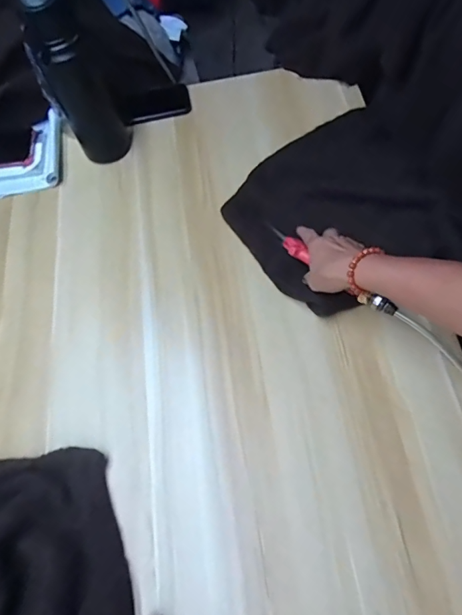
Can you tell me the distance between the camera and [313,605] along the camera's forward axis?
1.420 ft

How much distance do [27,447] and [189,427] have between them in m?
0.216

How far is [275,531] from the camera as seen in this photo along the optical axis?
0.472 m

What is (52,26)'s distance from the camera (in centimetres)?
59.5

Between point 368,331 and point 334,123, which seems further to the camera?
point 334,123

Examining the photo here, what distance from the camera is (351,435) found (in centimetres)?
51.9

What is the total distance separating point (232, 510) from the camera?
48.8 cm

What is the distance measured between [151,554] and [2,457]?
229 millimetres

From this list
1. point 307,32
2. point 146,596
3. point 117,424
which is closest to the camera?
point 146,596

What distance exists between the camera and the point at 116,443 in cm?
53.7

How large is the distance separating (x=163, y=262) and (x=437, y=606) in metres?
0.555

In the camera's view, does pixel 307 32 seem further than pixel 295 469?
Yes

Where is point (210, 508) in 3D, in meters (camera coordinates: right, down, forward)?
(-0.024, 0.235, 0.491)

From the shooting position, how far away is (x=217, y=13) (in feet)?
6.570

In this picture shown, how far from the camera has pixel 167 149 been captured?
2.541ft

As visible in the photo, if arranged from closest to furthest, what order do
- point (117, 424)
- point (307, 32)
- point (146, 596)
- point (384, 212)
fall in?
1. point (146, 596)
2. point (117, 424)
3. point (384, 212)
4. point (307, 32)

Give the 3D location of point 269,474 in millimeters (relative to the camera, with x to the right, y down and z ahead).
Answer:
(47, 201, 506)

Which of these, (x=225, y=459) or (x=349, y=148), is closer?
(x=225, y=459)

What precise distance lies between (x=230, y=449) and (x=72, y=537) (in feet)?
0.661

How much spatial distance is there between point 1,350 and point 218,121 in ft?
1.728

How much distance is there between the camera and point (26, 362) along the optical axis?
634 millimetres

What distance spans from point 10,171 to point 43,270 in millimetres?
197

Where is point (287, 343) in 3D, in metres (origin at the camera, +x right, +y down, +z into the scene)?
(0.077, 0.049, 0.582)
